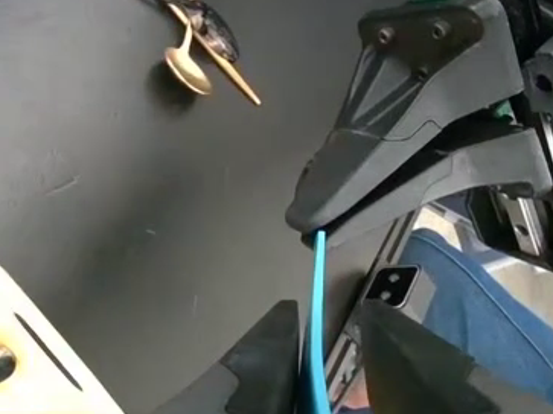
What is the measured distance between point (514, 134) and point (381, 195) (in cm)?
4.6

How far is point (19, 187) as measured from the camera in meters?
0.278

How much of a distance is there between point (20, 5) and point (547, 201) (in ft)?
0.995

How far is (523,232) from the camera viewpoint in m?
0.204

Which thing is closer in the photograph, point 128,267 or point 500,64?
point 500,64

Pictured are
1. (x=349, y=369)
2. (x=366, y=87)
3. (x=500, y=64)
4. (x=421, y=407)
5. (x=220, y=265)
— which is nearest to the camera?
(x=421, y=407)

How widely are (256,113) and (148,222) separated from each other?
128 millimetres

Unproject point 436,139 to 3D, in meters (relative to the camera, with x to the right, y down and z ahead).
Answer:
(0.054, -0.023, 0.168)

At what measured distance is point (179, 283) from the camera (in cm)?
32.4

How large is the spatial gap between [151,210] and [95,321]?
0.078 m

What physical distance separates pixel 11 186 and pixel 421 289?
288 mm

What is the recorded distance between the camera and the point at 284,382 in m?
0.069

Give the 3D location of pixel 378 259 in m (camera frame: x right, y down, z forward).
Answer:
(0.091, 0.047, 0.436)

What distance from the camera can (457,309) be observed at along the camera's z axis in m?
0.701

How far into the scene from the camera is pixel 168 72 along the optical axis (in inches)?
13.77

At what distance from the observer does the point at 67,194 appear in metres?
0.293

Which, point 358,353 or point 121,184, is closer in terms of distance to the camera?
point 121,184

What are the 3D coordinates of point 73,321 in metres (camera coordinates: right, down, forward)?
(-0.117, 0.066, 0.281)

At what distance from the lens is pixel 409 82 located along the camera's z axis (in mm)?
161

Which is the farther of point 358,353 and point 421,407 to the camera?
point 358,353

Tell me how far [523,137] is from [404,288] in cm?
23.8

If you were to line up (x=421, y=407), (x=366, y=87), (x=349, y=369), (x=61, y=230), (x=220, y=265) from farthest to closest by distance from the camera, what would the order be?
(x=349, y=369) > (x=220, y=265) > (x=61, y=230) > (x=366, y=87) > (x=421, y=407)

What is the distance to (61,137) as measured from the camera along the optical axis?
29.8 centimetres
